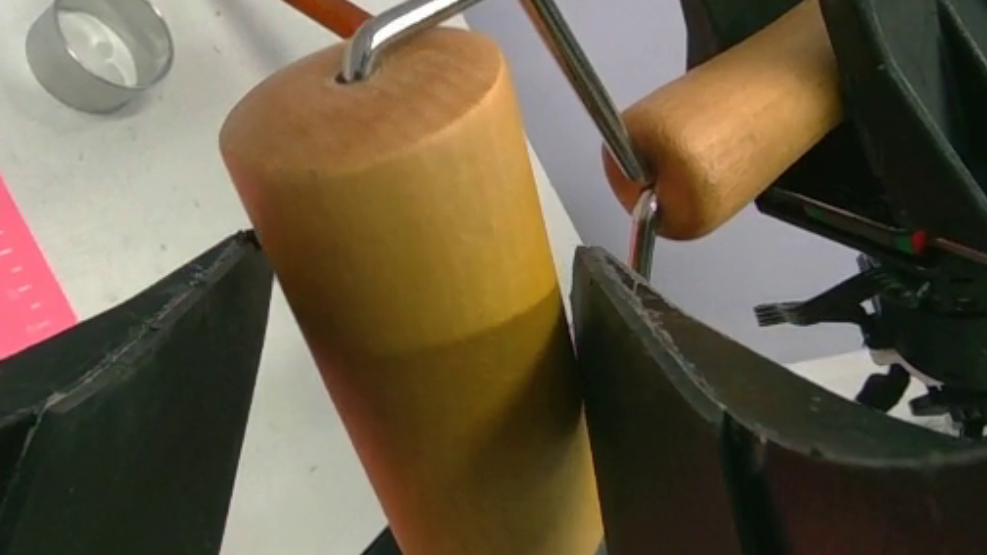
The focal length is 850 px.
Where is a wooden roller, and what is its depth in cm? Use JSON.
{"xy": [728, 124], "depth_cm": 15.7}
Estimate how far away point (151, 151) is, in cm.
48.5
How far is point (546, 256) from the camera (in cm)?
12.4
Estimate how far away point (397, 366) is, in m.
0.118
